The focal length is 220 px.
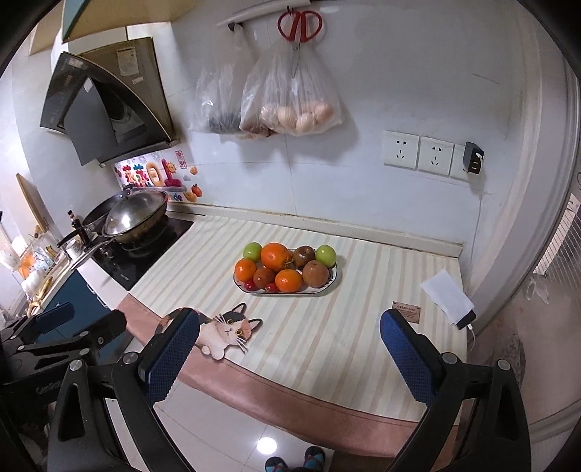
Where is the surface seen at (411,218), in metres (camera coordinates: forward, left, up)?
(0.572, -0.351, 0.081)

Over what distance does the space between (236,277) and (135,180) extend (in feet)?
3.233

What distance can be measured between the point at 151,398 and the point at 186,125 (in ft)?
2.734

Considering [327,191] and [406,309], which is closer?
[406,309]

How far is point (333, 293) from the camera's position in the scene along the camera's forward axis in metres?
0.547

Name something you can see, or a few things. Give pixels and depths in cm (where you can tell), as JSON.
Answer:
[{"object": "brown tag", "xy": [407, 311]}, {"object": "fruit plate", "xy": [332, 281], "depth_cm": 53.9}, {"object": "cable", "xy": [471, 328]}]

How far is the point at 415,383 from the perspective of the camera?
7.1cm

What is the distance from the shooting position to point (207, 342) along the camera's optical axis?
0.477m

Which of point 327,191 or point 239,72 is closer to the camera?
point 239,72

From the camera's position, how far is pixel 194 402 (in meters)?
0.972

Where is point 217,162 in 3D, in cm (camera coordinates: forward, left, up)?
(72.5, 25.2, 29.9)

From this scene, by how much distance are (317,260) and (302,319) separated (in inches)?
5.89

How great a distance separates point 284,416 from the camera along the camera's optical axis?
1.103 feet

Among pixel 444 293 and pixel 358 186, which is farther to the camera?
pixel 358 186

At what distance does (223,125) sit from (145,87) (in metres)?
0.397

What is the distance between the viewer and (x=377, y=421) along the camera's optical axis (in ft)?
0.981

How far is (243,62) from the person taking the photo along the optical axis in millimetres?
378

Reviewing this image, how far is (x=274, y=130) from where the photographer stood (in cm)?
49.4
